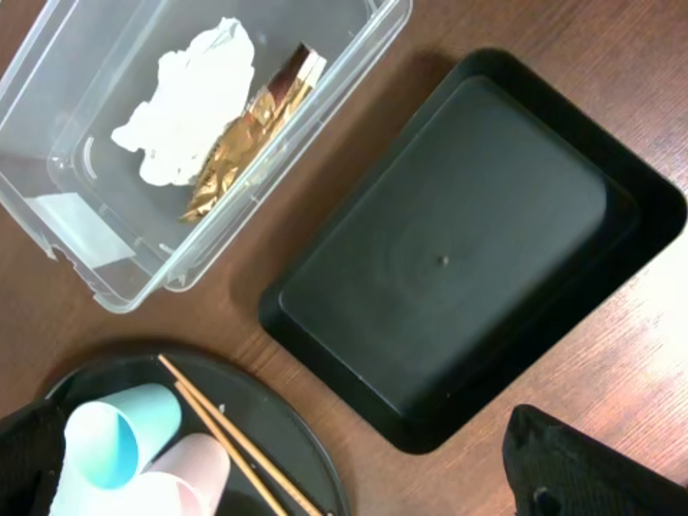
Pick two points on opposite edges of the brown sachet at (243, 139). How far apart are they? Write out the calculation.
True span: about 15.6 cm
Opposite edges: (189, 203), (317, 55)
Apparent span = sqrt((317 - 189)^2 + (203 - 55)^2) = 196 px
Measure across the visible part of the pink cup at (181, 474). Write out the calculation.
True span: about 7.9 cm
Opposite edges: (142, 474), (228, 474)
Apparent span = 228 - 142 = 86 px
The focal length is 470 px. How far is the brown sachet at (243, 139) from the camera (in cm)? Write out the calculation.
Depth = focal length * true span / apparent span = 470 * 15.6 / 196 = 37.4 cm
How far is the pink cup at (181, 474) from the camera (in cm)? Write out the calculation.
Depth = focal length * true span / apparent span = 470 * 7.9 / 86 = 43.2 cm
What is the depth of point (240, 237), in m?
0.426
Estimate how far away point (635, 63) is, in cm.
33.2
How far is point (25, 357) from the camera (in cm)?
50.6
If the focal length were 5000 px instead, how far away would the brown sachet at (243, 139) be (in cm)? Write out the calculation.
Depth = focal length * true span / apparent span = 5000 * 15.6 / 196 = 398.0 cm
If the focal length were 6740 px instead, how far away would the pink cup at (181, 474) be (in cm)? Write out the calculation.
Depth = focal length * true span / apparent span = 6740 * 7.9 / 86 = 619.1 cm
